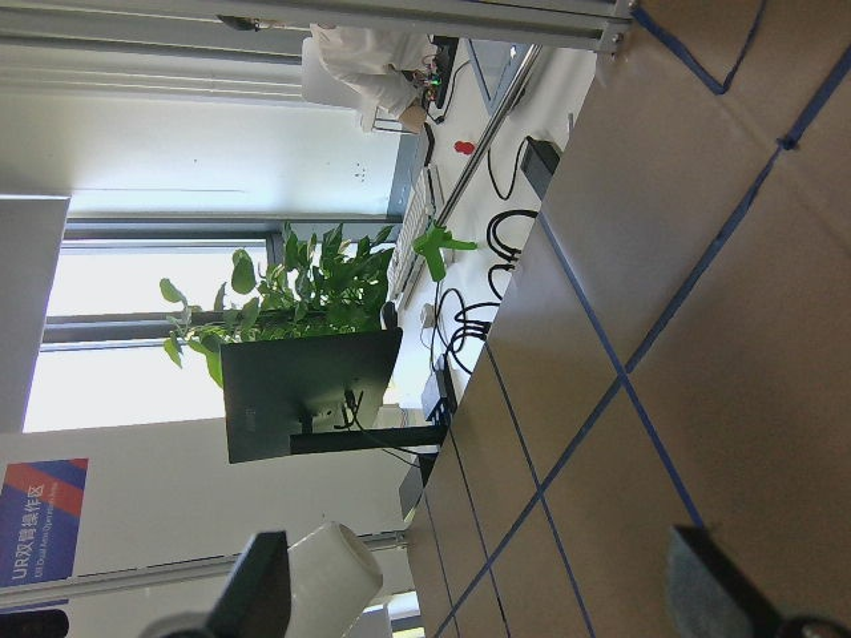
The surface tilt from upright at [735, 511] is 90 degrees.
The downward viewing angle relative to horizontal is 17 degrees.
